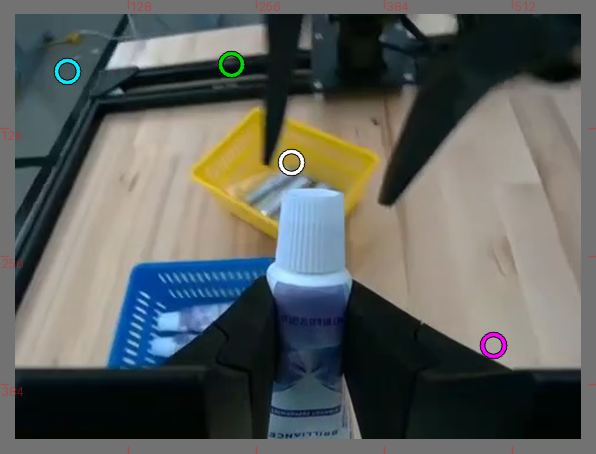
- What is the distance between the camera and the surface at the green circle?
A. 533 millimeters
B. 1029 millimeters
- A. 533 millimeters
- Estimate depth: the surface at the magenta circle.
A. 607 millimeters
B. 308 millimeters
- B. 308 millimeters
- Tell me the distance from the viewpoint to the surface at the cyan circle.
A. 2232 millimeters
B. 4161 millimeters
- A. 2232 millimeters
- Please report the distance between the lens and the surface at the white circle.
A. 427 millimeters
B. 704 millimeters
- A. 427 millimeters
